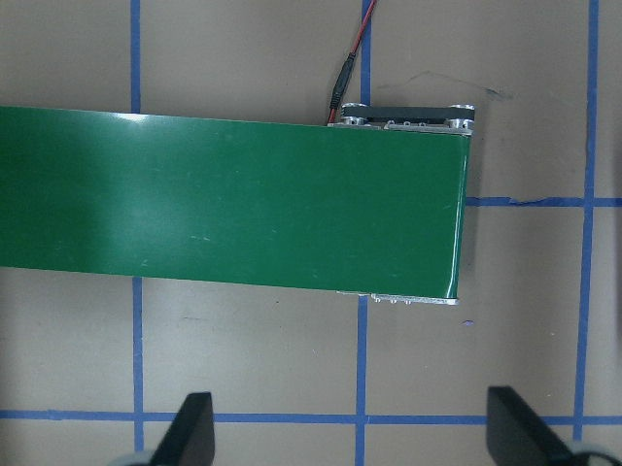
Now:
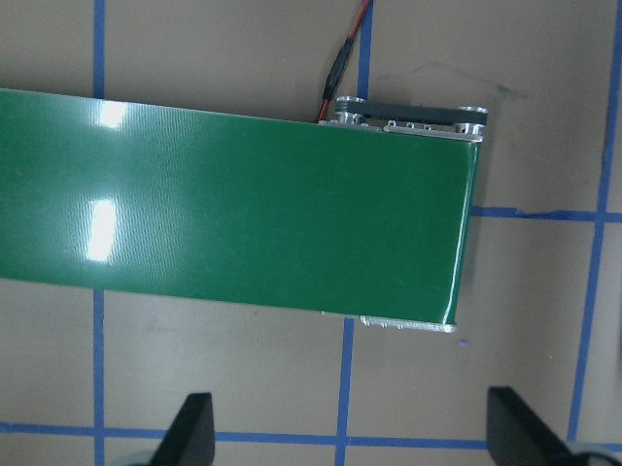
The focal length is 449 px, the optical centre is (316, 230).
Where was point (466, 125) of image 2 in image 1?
[457, 121]
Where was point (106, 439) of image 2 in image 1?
[145, 423]
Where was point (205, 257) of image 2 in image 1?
[233, 246]
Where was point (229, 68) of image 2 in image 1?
[248, 85]
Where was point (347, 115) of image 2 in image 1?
[352, 118]
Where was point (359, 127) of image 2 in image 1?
[362, 127]
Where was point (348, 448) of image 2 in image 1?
[367, 426]
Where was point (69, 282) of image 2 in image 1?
[115, 272]
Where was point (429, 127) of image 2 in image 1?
[423, 124]
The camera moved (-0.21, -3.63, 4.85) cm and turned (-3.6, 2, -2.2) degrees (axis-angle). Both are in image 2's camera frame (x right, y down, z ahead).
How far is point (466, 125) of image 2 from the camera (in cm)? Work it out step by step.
In image 1: (457, 121)
Lens distortion: small
With the camera's turn undone = (457, 121) rotated by (3.6, -2, 2.2) degrees = (447, 97)
Disparity in y = 97 − 125 = -28 px
Pixels from centre = 97 − 230 = -133 px
Depth = (focal length × move down − pixels from centre × move ahead) ÷ disparity = (449 × (-3.63) − (-133) × 4.85) ÷ (-28) = (-1629.87 − (-645.05)) ÷ (-28) = -984.82 ÷ (-28) = 35.2 cm
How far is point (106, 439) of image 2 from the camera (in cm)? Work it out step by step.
In image 1: (145, 423)
Lens distortion: small
With the camera's turn undone = (145, 423) rotated by (3.6, -2, 2.2) degrees = (124, 386)
Disparity in y = 386 − 439 = -53 px
Pixels from centre = 386 − 230 = 156 px
Depth = (focal length × move down − pixels from centre × move ahead) ÷ disparity = (449 × (-3.63) − 156 × 4.85) ÷ (-53) = (-1629.87 − 756.6) ÷ (-53) = -2386.47 ÷ (-53) = 45.0 cm
